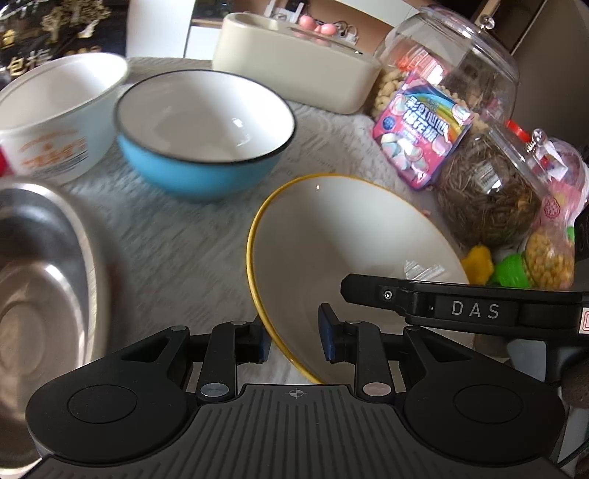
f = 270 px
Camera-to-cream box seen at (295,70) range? 32.8cm
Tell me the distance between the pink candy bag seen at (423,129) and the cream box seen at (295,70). 19.7cm
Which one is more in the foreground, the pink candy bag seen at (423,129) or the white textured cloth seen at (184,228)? The white textured cloth
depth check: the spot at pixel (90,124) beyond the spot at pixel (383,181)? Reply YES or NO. NO
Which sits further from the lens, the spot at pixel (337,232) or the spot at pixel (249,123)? The spot at pixel (249,123)
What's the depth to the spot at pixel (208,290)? 18.0cm
